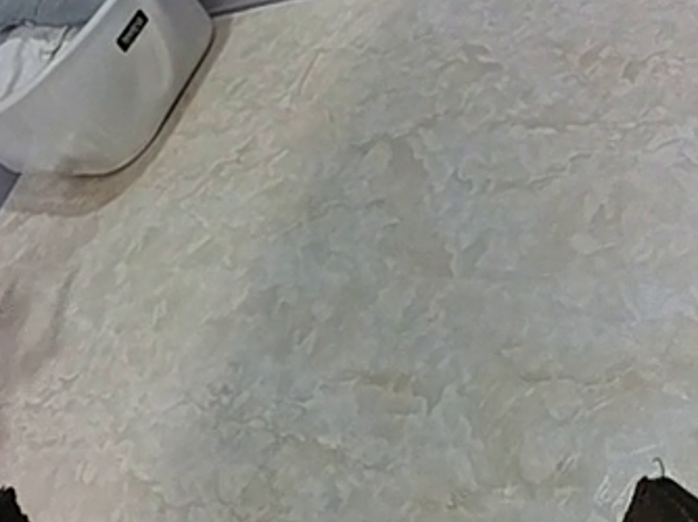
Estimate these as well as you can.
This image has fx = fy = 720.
What's farther from the viewpoint: point (x=304, y=140) or point (x=696, y=491)? -> point (x=304, y=140)
Next, the distance between point (x=278, y=285) and point (x=696, y=491). Roughly is fine. Write numbers in words. -> thirty-one centimetres
Pick the nearer of point (x=122, y=285) and point (x=421, y=495). -> point (x=421, y=495)
